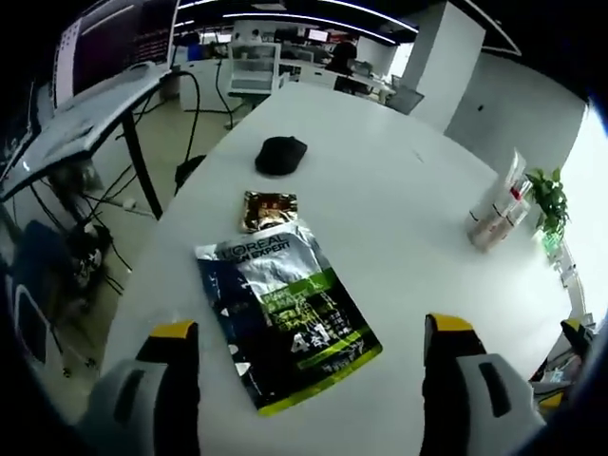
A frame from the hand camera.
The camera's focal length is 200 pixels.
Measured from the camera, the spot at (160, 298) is 14 cm away.
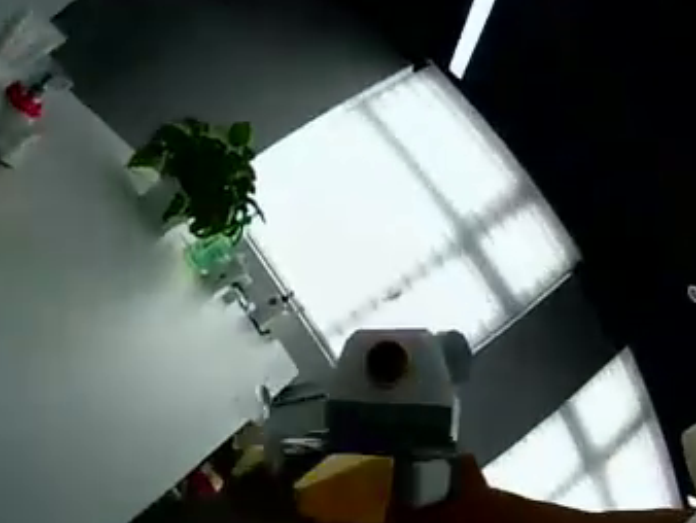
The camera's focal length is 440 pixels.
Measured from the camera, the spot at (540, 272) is 269 cm away.
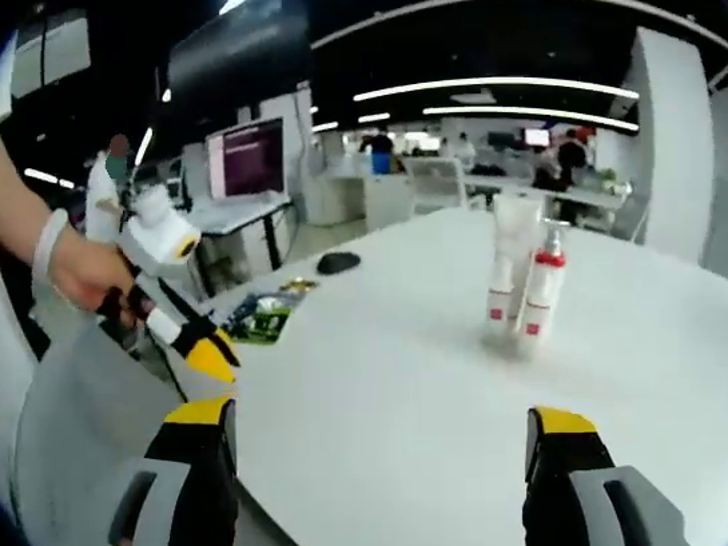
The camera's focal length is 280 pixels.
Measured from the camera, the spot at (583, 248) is 67 cm away.
